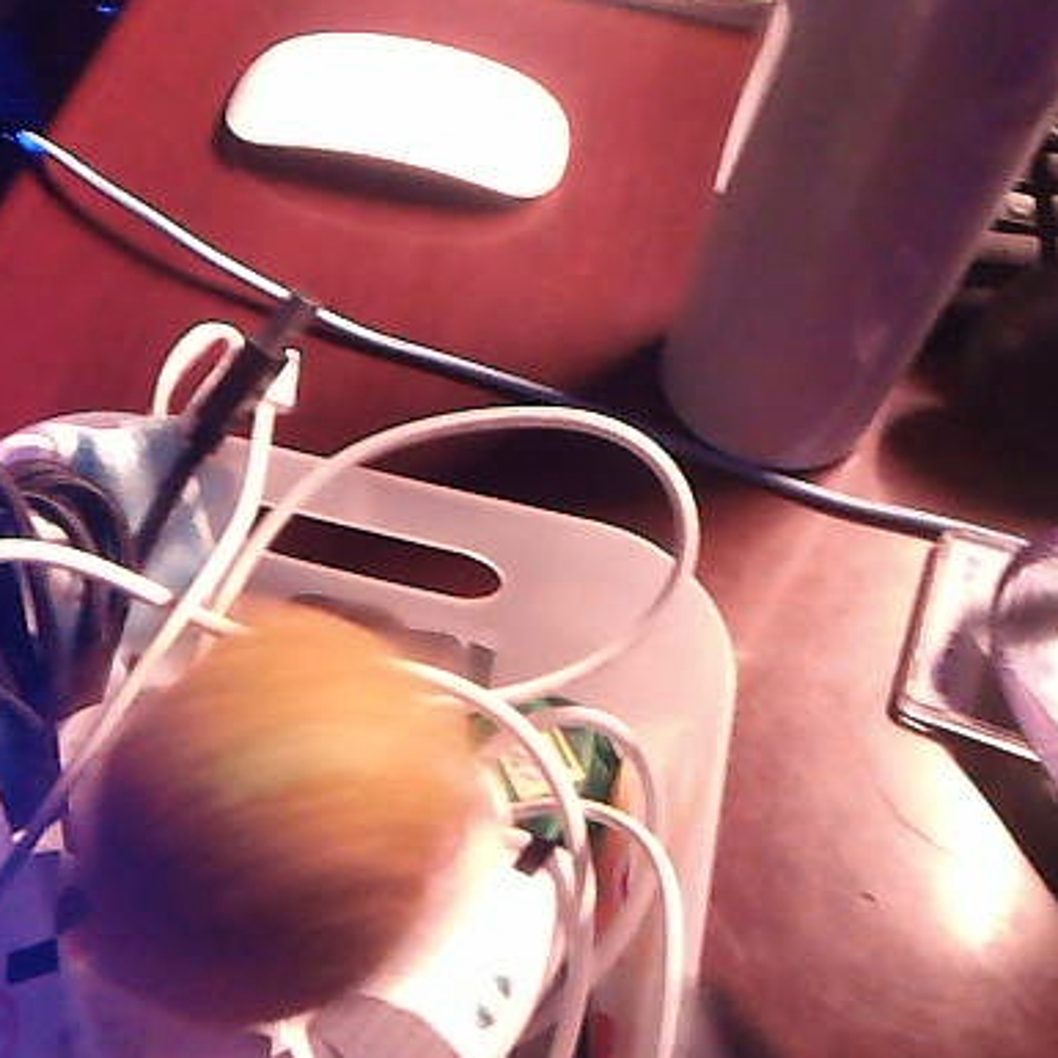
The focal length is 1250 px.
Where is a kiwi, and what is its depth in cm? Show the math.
Position in the image: (278, 814)
Opposite edges: (152, 1004), (393, 643)
Size in the image = sqrt((393 - 152)**2 + (1004 - 643)**2) = 434 px
Real size ~ 6.5 cm
Depth = focal length * real size / size in the image = 1250 * 6.5 / 434 = 18.7 cm
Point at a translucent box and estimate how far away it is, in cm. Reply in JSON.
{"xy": [685, 768], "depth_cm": 22.1}
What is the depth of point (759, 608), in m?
0.33
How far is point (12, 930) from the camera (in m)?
0.20
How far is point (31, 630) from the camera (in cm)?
23.4
